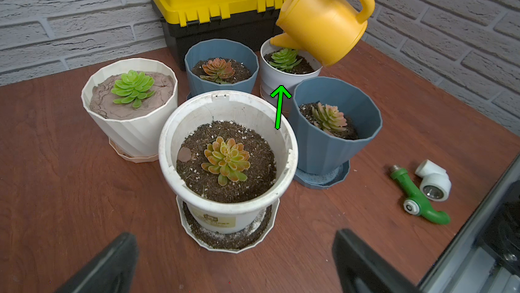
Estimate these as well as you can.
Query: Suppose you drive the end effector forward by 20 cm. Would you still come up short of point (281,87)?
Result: yes
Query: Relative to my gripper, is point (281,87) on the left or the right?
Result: right
